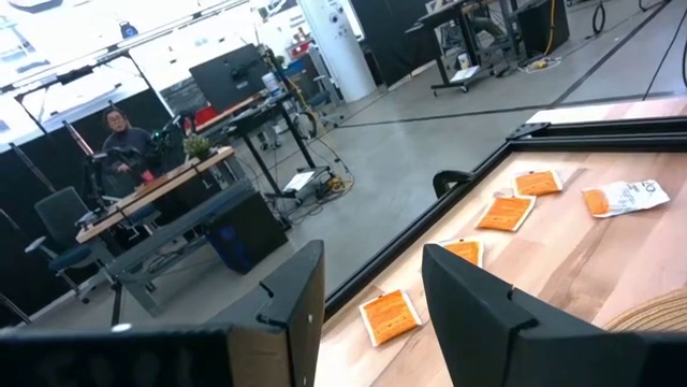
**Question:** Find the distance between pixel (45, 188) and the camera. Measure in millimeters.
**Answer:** 3745 millimeters.

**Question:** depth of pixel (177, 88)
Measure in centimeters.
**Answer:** 407.5 centimeters.

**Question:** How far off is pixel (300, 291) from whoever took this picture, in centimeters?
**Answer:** 7.2 centimeters.

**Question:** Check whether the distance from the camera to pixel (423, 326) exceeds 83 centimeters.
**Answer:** No.

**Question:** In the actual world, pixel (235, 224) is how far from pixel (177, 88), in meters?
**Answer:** 2.258 meters.

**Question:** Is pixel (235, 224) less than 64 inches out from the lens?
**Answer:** No.

